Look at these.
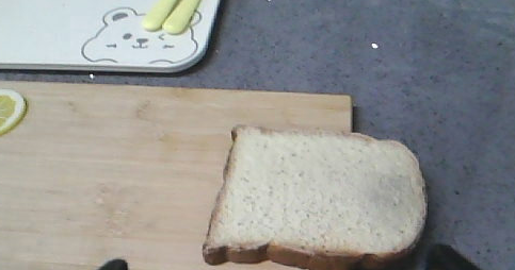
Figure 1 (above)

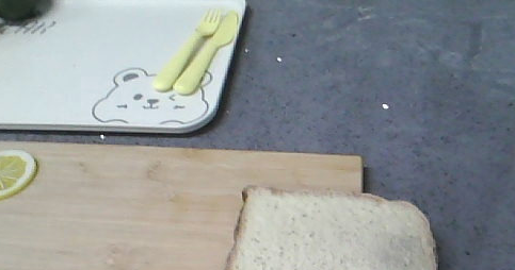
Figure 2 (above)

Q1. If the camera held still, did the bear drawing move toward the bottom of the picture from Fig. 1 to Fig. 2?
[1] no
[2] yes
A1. 2

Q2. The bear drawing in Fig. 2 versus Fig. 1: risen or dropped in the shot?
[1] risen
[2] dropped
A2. 2

